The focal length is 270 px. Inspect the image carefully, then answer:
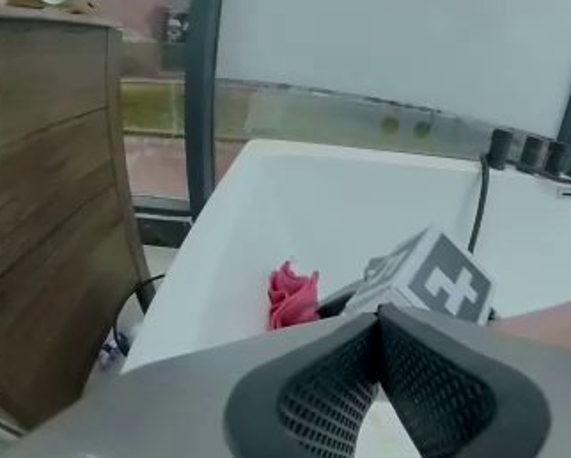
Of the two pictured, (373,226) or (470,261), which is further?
(373,226)

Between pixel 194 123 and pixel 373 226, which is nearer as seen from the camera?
pixel 373 226

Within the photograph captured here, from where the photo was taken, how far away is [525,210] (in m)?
0.41

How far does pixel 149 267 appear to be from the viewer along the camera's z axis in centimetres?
94.0

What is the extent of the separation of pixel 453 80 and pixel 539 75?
0.45 metres

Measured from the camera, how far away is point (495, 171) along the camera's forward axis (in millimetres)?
394

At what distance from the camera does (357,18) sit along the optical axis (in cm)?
65.4

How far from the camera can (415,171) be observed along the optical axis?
1.285ft

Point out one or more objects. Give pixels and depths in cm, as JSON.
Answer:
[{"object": "pink cloth", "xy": [291, 297], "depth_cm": 25.7}, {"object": "bathtub", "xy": [337, 201], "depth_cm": 41.0}]

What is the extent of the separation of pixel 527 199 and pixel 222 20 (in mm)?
971

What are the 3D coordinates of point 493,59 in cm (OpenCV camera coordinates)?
(73.0, -61.9, 65.0)

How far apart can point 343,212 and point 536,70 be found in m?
1.09

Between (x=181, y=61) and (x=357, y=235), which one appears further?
(x=181, y=61)

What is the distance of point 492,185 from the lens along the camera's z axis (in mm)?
395

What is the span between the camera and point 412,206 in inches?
16.29

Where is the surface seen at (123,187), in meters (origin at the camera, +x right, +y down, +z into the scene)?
(-0.340, -0.075, 0.553)

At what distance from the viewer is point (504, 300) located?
0.50 metres

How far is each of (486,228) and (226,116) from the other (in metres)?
0.83
